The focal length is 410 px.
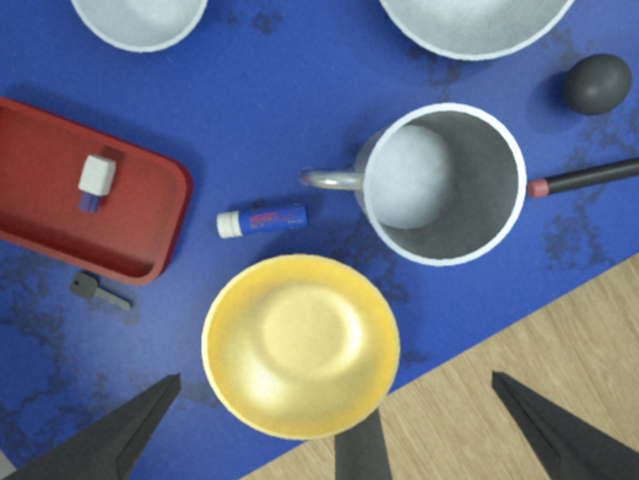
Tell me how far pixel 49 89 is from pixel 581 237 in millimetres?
412

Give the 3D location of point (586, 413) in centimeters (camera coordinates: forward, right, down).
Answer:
(109.0, 70.4, 45.4)

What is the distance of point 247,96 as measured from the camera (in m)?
0.300

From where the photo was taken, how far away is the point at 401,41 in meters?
0.290

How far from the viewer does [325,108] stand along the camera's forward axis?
0.984ft

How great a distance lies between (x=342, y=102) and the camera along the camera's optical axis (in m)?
0.299

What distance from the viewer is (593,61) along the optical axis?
260mm

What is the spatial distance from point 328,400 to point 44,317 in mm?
236

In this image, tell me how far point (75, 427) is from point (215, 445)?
4.64 inches

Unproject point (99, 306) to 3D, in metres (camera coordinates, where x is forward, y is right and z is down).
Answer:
(0.334, -0.174, 0.052)

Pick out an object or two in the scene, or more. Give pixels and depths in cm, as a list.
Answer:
- marker [594,176]: 29.2 cm
- tray [43,192]: 31.4 cm
- key [93,289]: 32.7 cm
- battery [263,220]: 29.9 cm
- mug [436,183]: 30.5 cm
- plug [95,182]: 29.7 cm

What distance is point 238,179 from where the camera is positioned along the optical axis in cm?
31.2

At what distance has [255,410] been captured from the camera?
0.321 m

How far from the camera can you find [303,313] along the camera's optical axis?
12.87 inches

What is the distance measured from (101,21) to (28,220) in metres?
0.157
